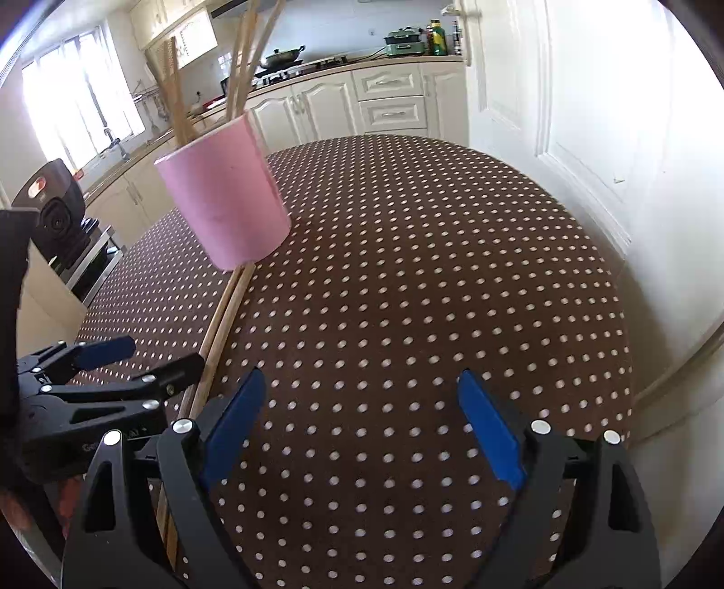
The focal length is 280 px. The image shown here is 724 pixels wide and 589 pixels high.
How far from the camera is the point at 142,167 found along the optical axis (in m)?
1.052

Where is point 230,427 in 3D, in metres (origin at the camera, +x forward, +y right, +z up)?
(0.077, -0.043, -0.043)

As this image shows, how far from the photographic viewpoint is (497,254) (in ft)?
0.527

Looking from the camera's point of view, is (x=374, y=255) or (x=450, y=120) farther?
(x=450, y=120)

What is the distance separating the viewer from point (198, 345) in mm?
157

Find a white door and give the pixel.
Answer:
[588, 113]

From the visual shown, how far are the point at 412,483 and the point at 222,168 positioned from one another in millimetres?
195

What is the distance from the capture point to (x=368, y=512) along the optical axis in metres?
0.087

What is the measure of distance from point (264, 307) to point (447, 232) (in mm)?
131

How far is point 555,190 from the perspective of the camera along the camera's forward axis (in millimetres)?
291

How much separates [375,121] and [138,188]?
1384 millimetres

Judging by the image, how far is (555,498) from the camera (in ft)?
0.131

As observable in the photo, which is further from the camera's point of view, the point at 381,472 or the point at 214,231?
the point at 214,231

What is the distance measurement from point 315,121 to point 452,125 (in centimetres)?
79.5

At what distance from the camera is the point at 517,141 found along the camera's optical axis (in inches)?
14.73

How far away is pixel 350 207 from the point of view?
222mm

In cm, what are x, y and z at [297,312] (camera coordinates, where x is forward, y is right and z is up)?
(16.0, -3.8, -0.9)

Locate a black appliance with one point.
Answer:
[59,217]
